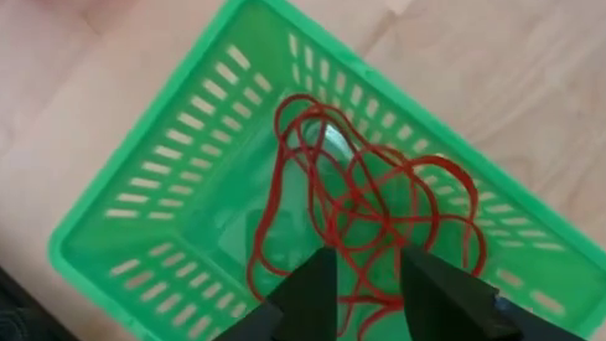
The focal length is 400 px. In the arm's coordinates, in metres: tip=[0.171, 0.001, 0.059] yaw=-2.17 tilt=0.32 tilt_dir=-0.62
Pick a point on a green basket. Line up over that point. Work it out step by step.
Green basket: pixel (149, 247)
Where the gripper would land: (350, 237)
Error right in the picture ≈ -0.080 m
Error up in the picture ≈ -0.001 m
Picture right, in the arm's axes = (cos(yaw), sin(yaw)) = (cos(-2.17), sin(-2.17)) = (-0.564, -0.826)
Picture up, in the arm's axes = (-sin(yaw), cos(yaw)) = (0.826, -0.564)
Move = error right × picture right + error up × picture up = -0.080 × (-0.564, -0.826) + (-0.001) × (0.826, -0.564) = (0.044, 0.067) m
Goal = tip + move = (0.171, 0.001) + (0.044, 0.067) = (0.215, 0.068) m
Length of the move = √(0.044² + 0.067²) = 0.080 m
Lined up already (within 0.02 m)? 0.080 ≥ 0.02, so no
